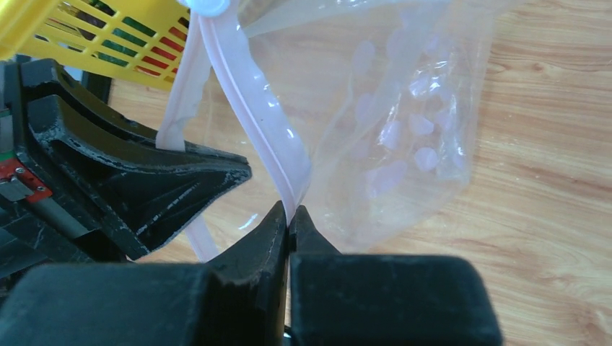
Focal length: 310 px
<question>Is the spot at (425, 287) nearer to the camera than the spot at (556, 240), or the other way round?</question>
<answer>The spot at (425, 287)</answer>
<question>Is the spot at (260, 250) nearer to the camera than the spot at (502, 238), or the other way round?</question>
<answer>The spot at (260, 250)</answer>
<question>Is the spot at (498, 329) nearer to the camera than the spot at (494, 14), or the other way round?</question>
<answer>The spot at (498, 329)</answer>
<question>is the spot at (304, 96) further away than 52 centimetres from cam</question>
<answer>No</answer>
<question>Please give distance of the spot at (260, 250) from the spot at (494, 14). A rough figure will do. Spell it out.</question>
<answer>Forty centimetres</answer>
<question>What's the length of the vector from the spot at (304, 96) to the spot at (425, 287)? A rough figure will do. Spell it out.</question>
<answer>Thirty-nine centimetres</answer>
